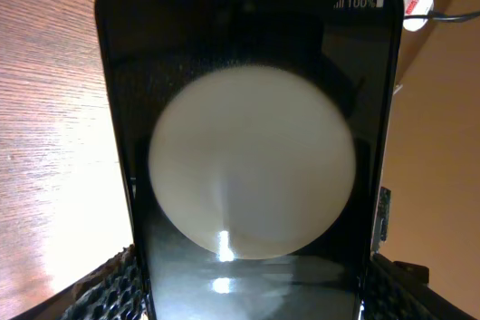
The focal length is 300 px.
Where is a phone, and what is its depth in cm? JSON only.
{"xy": [172, 41], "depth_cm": 7.8}
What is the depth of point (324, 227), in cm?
9.5
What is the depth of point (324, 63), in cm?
7.9
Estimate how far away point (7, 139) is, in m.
0.176
